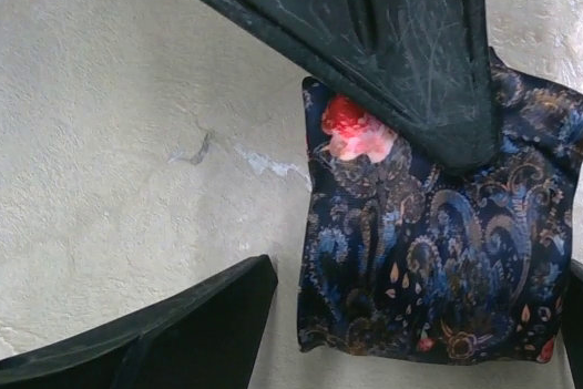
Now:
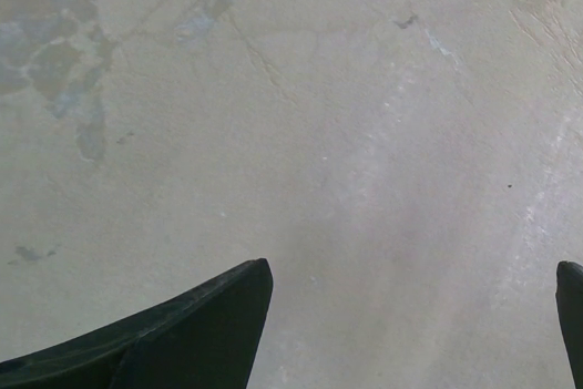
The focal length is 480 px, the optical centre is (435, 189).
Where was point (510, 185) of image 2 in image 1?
hidden
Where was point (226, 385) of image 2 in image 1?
on the gripper
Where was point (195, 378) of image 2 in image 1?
on the gripper
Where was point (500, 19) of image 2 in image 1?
hidden
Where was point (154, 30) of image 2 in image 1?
out of view
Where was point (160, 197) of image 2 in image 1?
out of view
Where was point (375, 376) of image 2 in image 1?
out of view
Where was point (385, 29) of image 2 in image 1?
[170, 178]
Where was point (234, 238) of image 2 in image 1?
out of view
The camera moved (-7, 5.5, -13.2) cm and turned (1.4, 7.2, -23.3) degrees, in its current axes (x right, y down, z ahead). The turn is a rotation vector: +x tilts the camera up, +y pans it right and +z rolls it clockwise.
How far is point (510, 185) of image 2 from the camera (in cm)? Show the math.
Same point in image 1: hidden, so can't triangulate
Depth ≈ 28.3 cm
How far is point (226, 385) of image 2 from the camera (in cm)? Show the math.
Same point in image 1: it moves with the camera, so can't triangulate
Depth ≈ 11.6 cm
